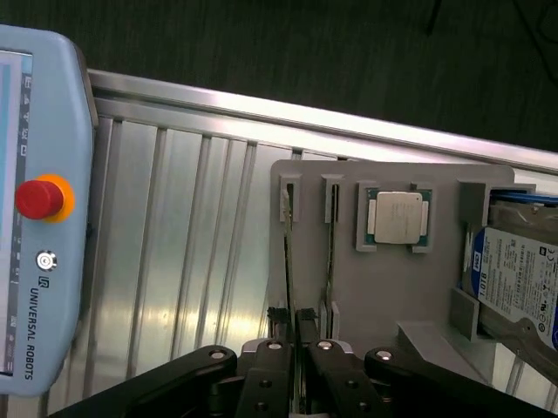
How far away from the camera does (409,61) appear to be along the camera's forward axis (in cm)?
109.9

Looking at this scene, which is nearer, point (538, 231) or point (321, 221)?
point (538, 231)

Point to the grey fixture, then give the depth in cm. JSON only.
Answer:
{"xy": [418, 295], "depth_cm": 30.1}

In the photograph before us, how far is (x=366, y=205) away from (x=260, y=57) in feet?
3.150

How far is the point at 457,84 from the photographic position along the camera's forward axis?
1106 millimetres

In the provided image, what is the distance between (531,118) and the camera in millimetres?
1118

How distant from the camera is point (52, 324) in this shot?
0.895 ft

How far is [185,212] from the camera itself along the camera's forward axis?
0.996 feet

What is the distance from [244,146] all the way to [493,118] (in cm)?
113.0

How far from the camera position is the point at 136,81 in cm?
29.0

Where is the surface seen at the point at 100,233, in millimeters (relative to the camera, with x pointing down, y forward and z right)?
(19, 308, -160)

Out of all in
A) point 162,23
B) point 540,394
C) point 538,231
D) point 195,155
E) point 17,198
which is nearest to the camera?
point 538,231

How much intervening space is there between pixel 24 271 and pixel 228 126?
202 mm

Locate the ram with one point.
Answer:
(288, 261)

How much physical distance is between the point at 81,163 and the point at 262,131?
0.475 ft

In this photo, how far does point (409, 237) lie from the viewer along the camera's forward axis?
0.926 ft

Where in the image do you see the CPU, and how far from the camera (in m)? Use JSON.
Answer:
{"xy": [396, 217], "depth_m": 0.281}

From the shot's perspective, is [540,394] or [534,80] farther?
[534,80]

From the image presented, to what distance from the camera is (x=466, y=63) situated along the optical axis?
1102 mm

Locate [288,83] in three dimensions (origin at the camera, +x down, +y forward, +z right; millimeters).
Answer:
(-419, 1104, 32)
